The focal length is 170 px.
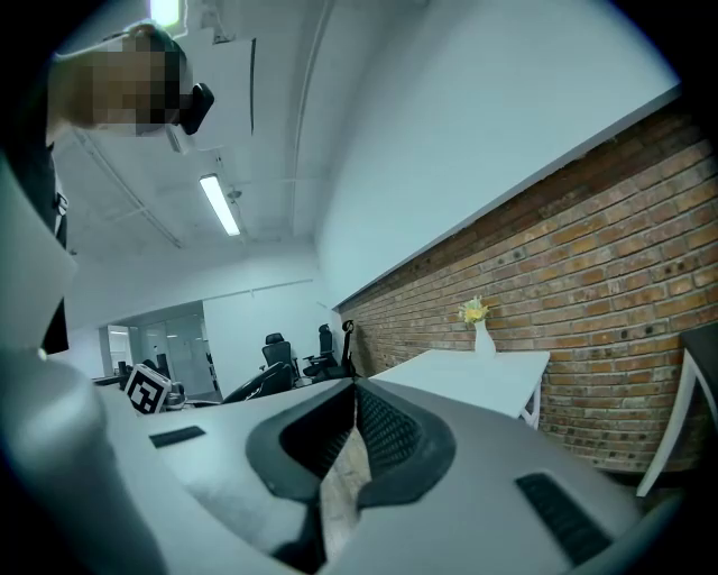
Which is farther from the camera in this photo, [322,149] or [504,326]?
[322,149]

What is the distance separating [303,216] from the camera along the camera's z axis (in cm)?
270.3

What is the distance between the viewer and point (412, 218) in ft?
3.087

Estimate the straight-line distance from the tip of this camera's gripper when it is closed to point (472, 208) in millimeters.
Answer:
813

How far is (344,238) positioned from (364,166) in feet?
2.676

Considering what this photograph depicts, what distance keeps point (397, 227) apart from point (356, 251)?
2.259ft

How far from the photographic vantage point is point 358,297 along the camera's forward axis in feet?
7.288

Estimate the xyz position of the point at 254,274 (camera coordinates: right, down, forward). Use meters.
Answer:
(-1.919, -0.292, 2.822)

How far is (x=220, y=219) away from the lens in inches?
70.20

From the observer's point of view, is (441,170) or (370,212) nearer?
(441,170)

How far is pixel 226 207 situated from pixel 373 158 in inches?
70.67

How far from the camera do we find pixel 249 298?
271.0 centimetres

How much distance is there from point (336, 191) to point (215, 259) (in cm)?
261.0

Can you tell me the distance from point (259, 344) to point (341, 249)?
211.8 centimetres

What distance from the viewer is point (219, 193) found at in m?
1.391

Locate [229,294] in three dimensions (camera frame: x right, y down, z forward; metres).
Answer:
(-2.300, 0.077, 2.596)

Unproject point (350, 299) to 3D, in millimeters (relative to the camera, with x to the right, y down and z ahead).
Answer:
(-120, 132, 2500)

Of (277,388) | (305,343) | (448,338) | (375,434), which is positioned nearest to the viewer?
(375,434)

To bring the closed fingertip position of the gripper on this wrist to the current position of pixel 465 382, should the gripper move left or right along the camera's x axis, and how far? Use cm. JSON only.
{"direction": "right", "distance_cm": 45.6}

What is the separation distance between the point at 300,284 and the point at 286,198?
150.5cm

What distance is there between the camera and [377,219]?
125.8 cm

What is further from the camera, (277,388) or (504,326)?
(504,326)

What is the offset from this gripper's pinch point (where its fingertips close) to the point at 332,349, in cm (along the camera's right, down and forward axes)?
(-43.8, 96.3, 268.7)

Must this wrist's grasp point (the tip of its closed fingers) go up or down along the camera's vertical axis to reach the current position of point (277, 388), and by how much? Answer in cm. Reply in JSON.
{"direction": "down", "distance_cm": 12.3}

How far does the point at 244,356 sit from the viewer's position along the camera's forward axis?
8.041 ft

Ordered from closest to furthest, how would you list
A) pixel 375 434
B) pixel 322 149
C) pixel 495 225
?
pixel 375 434
pixel 495 225
pixel 322 149

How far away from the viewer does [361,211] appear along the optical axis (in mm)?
1447
